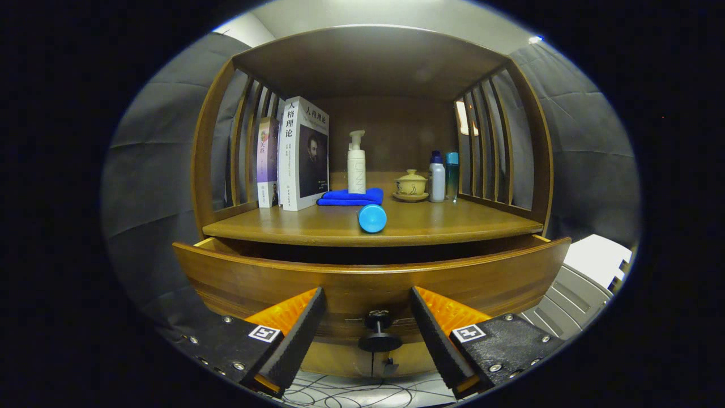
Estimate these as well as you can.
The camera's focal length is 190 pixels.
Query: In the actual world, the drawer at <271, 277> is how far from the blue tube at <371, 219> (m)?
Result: about 0.131 metres
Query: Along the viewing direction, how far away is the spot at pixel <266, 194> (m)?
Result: about 0.378 metres
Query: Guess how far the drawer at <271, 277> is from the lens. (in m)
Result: about 0.140 metres
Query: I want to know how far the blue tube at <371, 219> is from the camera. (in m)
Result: about 0.215 metres
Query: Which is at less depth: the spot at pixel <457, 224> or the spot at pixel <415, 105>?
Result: the spot at pixel <457, 224>
